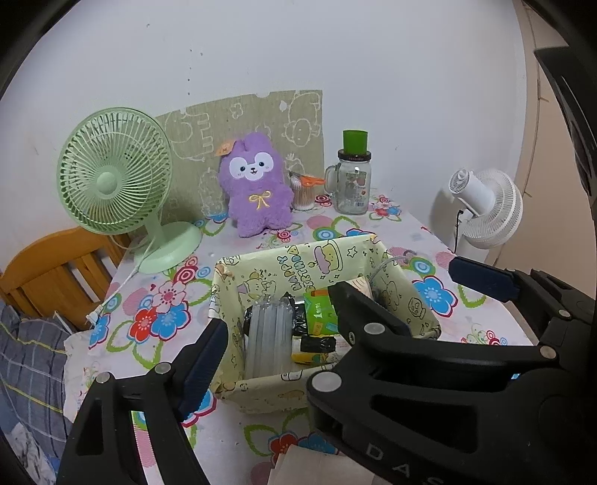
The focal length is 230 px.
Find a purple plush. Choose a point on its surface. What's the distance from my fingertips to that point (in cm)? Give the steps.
Where the fingertips would meet: at (300, 320), depth ≈ 13.1 cm
Purple plush: at (257, 190), depth ≈ 42.5 cm
Forward = object depth - fingertip depth = 42.5 - 13.1 = 29.4 cm
Right of the fingertips ≈ -8.4 cm
Down from the fingertips ≈ -17.1 cm
Total distance = √(forward² + right² + down²) = √(29.4² + (-8.4)² + (-17.1)²) = 35.0 cm
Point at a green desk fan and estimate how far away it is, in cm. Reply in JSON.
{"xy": [112, 175], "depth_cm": 22.6}
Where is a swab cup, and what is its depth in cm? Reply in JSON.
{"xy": [302, 194], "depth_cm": 50.3}
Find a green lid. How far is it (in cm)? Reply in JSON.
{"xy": [355, 142], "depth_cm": 40.9}
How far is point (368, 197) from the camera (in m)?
0.478
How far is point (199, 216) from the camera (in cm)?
54.3
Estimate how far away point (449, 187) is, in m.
0.591
